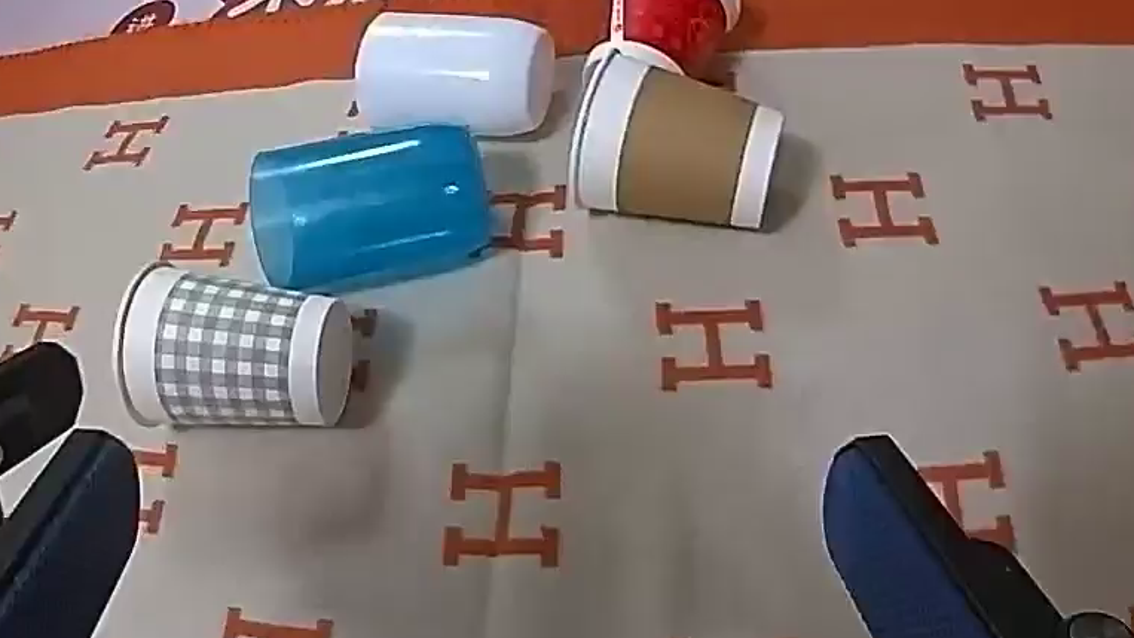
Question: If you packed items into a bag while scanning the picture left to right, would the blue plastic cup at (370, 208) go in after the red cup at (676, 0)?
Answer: no

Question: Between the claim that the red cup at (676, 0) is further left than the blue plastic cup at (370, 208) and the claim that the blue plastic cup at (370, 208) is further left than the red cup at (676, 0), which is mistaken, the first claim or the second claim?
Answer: the first claim

